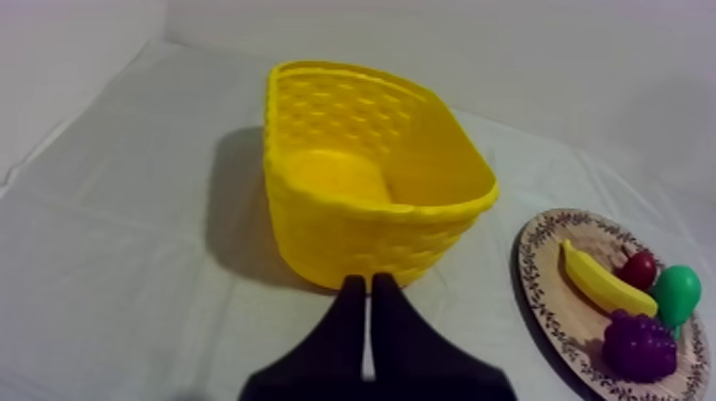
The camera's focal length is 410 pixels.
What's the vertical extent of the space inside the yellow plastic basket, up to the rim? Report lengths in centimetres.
11.2 centimeters
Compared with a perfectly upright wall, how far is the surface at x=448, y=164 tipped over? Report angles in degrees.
14°
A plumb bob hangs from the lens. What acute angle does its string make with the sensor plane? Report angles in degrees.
39°
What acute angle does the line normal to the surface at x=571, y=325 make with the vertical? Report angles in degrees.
8°
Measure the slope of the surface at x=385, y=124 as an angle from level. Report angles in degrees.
80°
